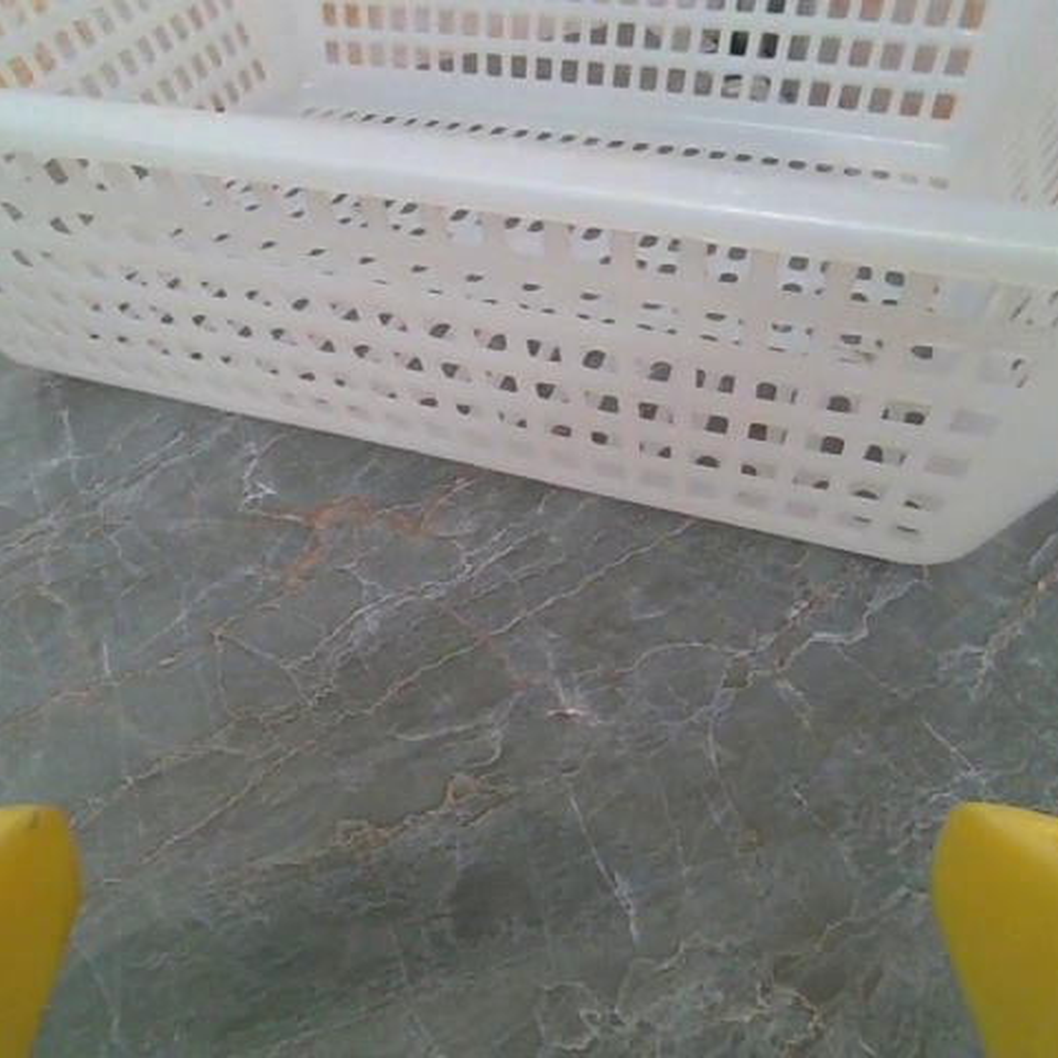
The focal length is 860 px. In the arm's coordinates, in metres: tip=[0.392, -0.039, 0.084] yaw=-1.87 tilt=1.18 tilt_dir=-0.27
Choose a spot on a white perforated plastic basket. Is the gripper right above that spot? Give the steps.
White perforated plastic basket: at (492, 289)
Spot straight below the gripper: (541, 1002)
Gap right in the image ≈ -0.001 m
Gap up in the image ≈ 0.095 m
Image right, in the arm's axes = (cos(yaw), sin(yaw)) = (cos(-1.87), sin(-1.87)) = (-0.295, -0.956)
Image up, in the arm's axes = (-sin(yaw), cos(yaw)) = (0.956, -0.295)
Move = gap right · image right + gap up · image up = -0.001 · (-0.295, -0.956) + 0.095 · (0.956, -0.295) = (0.091, -0.027) m
Target = tip + move = (0.392, -0.039) + (0.091, -0.027) = (0.483, -0.066) m
Distance to move = √(0.091² + (-0.027)²) = 0.095 m
Lined up (within 0.02 m)? 0.095 ≥ 0.02, so no
